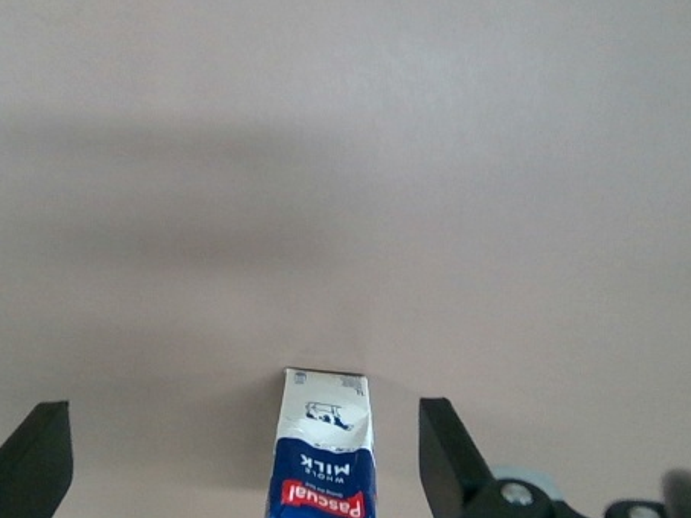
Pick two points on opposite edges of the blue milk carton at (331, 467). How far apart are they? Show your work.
Real size ≈ 7.1 cm
Endpoints: (275, 462), (374, 472)
Apparent size = sqrt((374 - 275)^2 + (472 - 462)^2) = 100 px
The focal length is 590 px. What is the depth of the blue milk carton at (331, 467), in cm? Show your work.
Distance from the camera = focal length * real size / apparent size = 590 * 7.1 / 100 = 41.9 cm
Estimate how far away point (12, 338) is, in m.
0.56
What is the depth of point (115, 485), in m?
0.57
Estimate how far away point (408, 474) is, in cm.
55.7
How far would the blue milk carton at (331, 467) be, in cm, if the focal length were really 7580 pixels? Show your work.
Distance from the camera = focal length * real size / apparent size = 7580 * 7.1 / 100 = 538.2 cm
